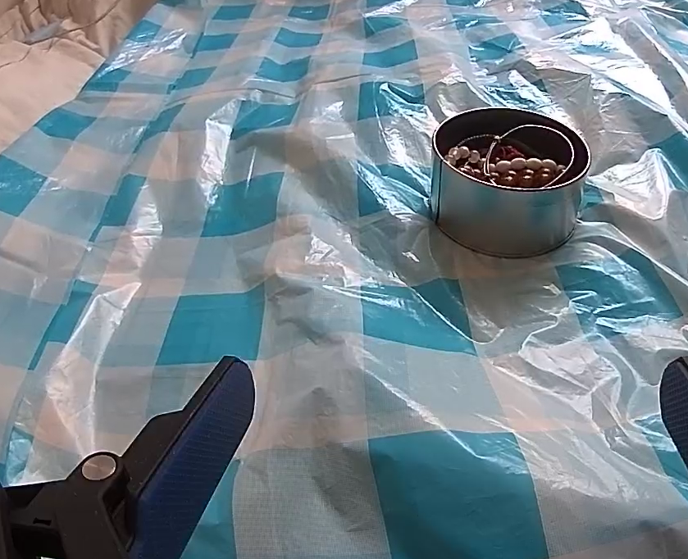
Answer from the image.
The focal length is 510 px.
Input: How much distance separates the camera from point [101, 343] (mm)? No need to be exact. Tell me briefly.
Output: Point [101, 343] appears at a camera distance of 254mm.
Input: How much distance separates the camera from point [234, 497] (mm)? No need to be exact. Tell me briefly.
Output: Point [234, 497] appears at a camera distance of 182mm.
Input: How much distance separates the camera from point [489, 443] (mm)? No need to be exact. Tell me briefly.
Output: Point [489, 443] appears at a camera distance of 177mm.
